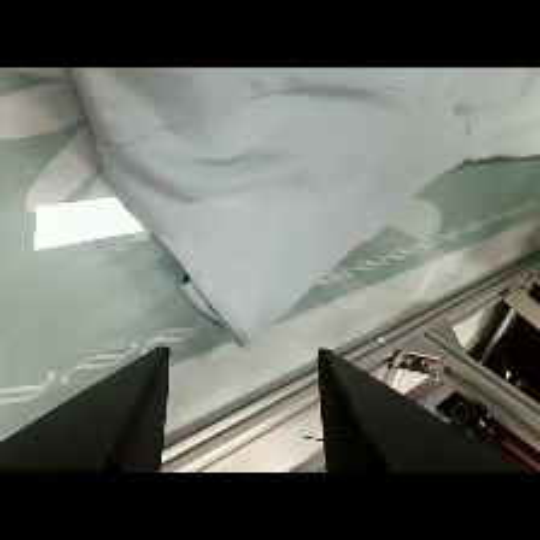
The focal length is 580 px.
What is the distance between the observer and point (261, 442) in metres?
0.373

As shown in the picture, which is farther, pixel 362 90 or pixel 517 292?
pixel 517 292

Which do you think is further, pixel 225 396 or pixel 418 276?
pixel 418 276

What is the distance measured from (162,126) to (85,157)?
0.026 metres

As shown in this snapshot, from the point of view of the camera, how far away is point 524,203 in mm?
482

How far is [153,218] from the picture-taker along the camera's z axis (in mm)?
201

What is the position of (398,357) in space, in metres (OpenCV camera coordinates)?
(0.106, 0.057, 0.414)

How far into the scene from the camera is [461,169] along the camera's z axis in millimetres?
360

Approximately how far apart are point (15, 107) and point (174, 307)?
109mm

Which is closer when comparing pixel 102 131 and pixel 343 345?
pixel 102 131

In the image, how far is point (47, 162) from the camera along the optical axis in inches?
6.46

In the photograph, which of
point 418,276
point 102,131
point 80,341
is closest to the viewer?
point 102,131

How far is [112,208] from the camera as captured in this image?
0.189 metres

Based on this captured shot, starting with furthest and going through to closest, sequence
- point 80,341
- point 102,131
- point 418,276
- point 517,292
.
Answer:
point 517,292 > point 418,276 > point 80,341 > point 102,131

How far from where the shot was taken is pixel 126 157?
179mm

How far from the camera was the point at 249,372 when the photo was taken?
1.025 ft

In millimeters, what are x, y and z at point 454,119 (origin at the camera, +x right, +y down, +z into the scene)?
(112, -88, 318)

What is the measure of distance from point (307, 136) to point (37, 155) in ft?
0.378

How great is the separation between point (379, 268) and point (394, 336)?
8.4cm

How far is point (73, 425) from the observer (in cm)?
8.1

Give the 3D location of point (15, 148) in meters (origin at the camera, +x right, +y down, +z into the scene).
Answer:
(-0.063, -0.035, 0.156)

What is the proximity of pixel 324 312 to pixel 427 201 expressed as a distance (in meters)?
0.094

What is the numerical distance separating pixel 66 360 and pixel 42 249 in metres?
0.051
